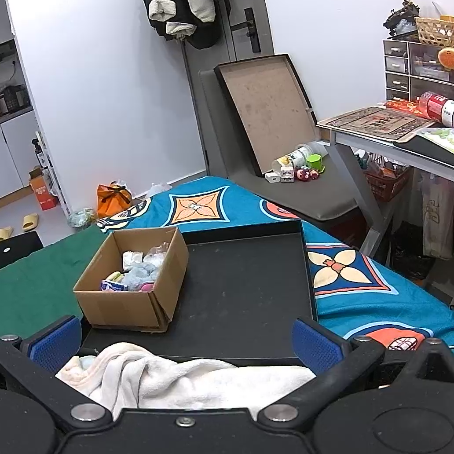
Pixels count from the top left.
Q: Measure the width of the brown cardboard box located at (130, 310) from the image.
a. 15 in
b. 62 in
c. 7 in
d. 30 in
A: c
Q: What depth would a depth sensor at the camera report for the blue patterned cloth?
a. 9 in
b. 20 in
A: b
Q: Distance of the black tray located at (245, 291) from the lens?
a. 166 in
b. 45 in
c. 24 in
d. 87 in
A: c
